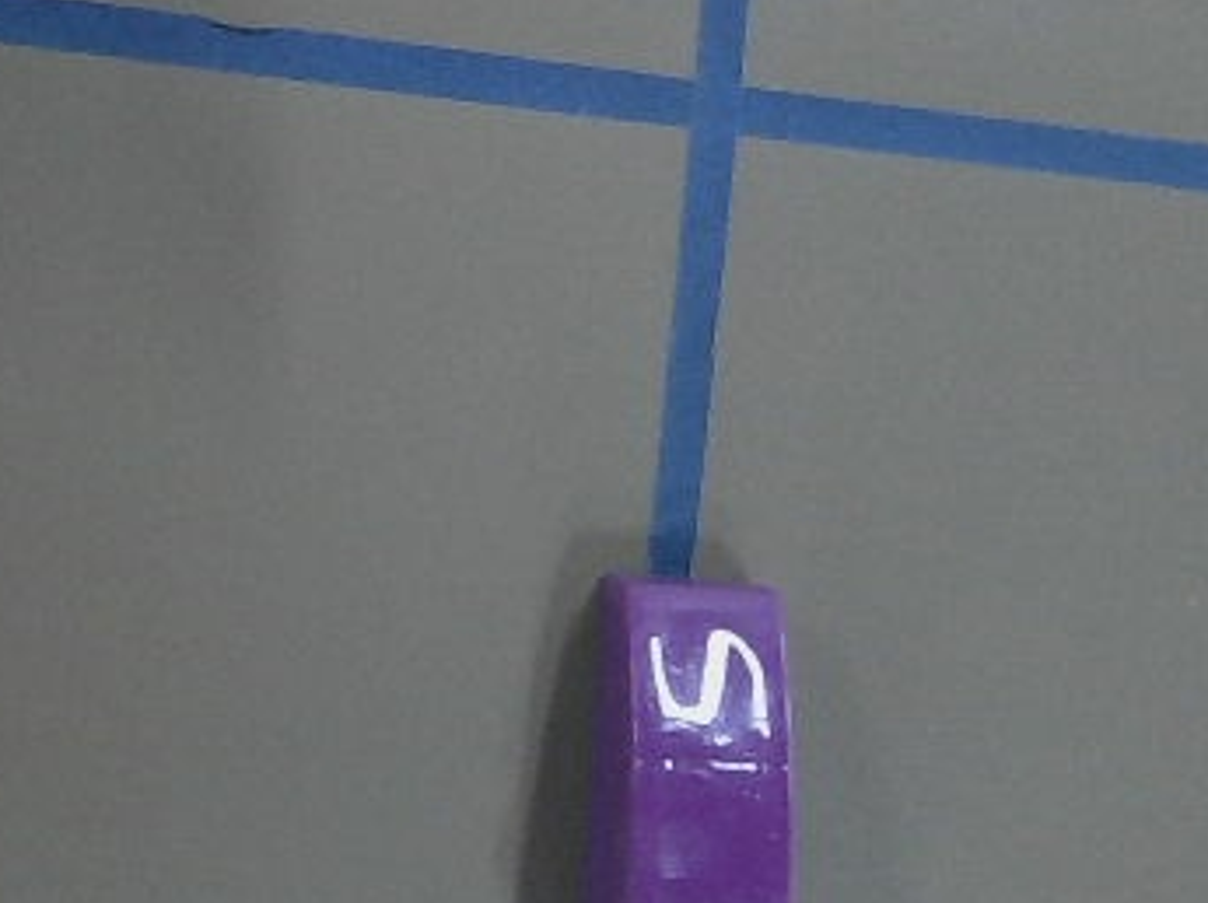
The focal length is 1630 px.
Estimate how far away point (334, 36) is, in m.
0.320
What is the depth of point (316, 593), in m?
0.321
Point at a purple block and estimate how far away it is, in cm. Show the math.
Location: (691, 855)
Endpoints: (589, 859), (793, 859)
Size in pixels = 793 - 589 = 204 px
Real size: about 3.8 cm
Distance from the camera = focal length * real size / size in pixels = 1630 * 3.8 / 204 = 30.4 cm
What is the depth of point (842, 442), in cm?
33.7
